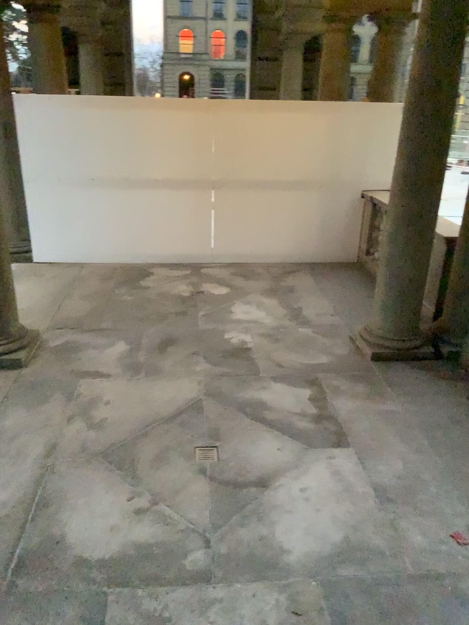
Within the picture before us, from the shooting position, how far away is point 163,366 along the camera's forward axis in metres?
4.48

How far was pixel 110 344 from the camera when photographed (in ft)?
15.8

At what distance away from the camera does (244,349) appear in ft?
15.8

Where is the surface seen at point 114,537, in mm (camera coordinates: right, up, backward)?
(-622, -1213, -2715)

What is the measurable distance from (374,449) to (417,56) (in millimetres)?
2897

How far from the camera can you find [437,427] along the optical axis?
145 inches

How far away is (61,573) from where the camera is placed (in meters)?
2.50

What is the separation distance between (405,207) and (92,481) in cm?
314

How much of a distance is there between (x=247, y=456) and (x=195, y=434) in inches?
16.4

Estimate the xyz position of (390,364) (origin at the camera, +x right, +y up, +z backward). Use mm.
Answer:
(1385, -512, -4562)

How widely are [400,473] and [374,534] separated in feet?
1.86

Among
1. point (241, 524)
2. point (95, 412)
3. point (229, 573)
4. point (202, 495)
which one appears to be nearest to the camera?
point (229, 573)

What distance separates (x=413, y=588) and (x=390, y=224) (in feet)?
9.29

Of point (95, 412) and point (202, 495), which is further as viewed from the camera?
point (95, 412)

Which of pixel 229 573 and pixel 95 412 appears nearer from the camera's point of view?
pixel 229 573

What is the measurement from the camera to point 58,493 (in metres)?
3.00

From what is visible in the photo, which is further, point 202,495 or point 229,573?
point 202,495

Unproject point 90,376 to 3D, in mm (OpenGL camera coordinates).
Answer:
(-1180, -580, -4273)

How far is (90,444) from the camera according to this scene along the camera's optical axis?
343 cm

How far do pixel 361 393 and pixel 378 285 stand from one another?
104 centimetres

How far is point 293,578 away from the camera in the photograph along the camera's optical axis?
99.0 inches

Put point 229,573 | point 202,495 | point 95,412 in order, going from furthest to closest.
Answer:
1. point 95,412
2. point 202,495
3. point 229,573

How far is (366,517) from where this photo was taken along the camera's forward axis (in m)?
2.88
